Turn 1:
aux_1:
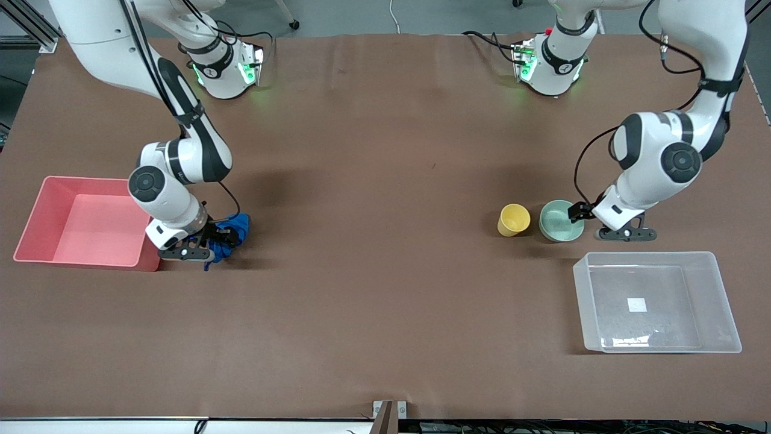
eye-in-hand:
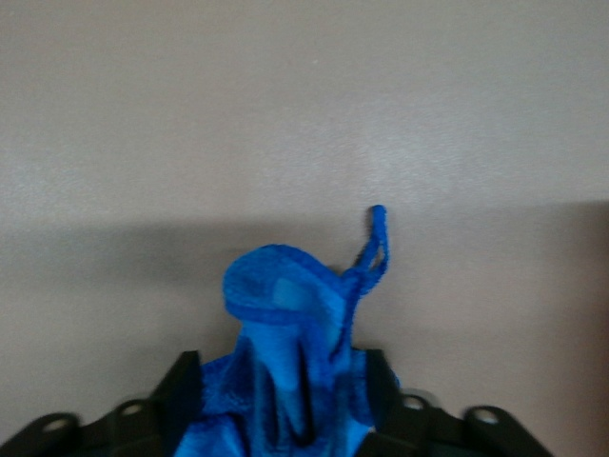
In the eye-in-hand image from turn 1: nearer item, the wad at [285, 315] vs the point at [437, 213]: wad at [285, 315]
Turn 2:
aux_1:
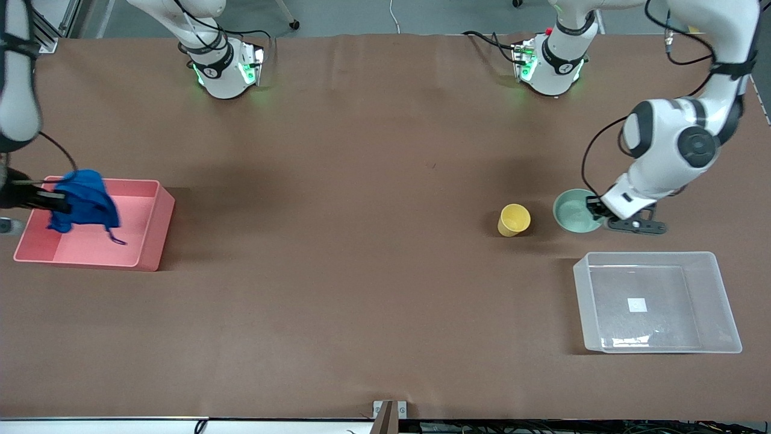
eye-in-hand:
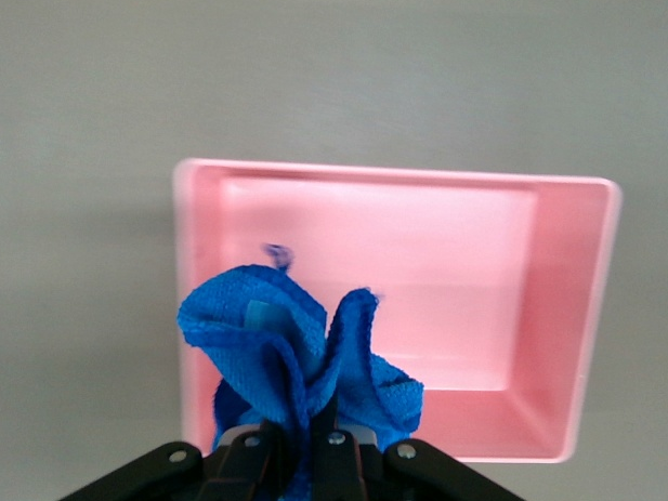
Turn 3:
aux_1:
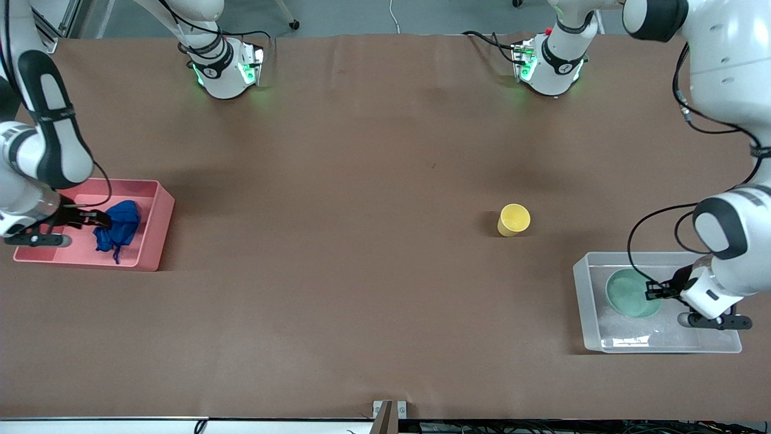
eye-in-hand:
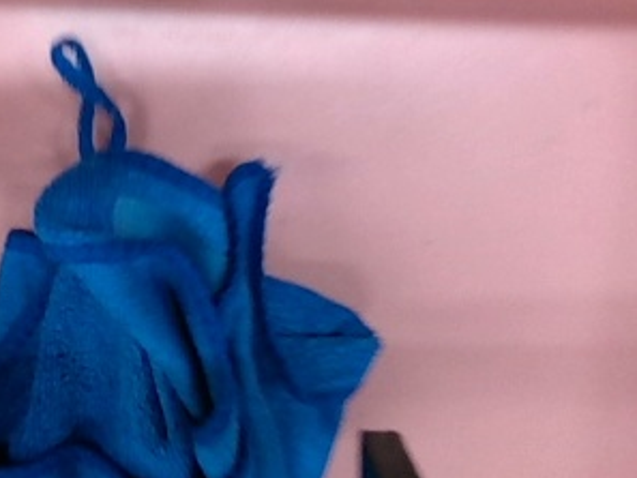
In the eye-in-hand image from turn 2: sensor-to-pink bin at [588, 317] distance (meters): 0.333
